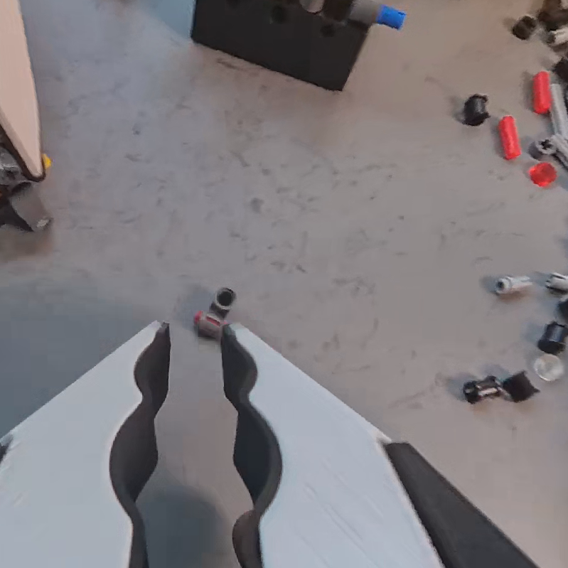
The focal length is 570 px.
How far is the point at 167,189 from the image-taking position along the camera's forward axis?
18.9cm

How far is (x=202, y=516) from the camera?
0.482 feet

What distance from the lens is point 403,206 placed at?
20.8cm

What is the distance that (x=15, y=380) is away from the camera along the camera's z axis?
0.151 metres

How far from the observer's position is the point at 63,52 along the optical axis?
0.665 feet

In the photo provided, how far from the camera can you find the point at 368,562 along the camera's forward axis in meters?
0.071

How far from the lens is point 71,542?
0.068 metres

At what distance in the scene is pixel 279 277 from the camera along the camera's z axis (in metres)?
0.185

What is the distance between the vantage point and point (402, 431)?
17.2cm
